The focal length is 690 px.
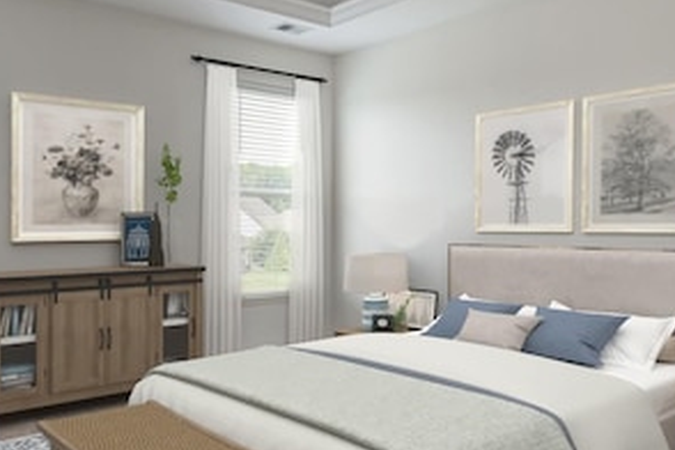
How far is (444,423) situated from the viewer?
2489 millimetres

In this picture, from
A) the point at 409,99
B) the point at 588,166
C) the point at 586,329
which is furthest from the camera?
the point at 409,99

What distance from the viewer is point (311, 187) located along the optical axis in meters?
5.94

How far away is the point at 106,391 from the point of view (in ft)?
14.1

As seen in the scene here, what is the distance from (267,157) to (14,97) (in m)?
2.13

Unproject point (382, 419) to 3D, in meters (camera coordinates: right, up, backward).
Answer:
(0.15, -0.71, -2.52)

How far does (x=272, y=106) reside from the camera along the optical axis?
229 inches

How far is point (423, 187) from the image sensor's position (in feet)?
17.8

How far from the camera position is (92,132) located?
466 cm

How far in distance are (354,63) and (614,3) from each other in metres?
2.23

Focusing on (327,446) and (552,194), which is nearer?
(327,446)

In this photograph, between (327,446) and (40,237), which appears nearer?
(327,446)

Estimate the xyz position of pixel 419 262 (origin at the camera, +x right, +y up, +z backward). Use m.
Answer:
(0.61, -0.30, -5.45)

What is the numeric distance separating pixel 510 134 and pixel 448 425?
2.86m

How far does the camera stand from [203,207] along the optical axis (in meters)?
5.24

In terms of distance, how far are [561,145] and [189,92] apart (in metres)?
2.67

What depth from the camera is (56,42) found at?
447 centimetres

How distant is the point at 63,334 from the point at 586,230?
10.9 ft

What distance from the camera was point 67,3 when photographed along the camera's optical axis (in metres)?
4.52

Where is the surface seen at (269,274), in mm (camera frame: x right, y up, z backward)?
(-591, -422, -5768)

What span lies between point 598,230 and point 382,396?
2255mm

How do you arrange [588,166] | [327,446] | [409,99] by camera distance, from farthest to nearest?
1. [409,99]
2. [588,166]
3. [327,446]

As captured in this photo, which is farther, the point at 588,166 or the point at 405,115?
the point at 405,115
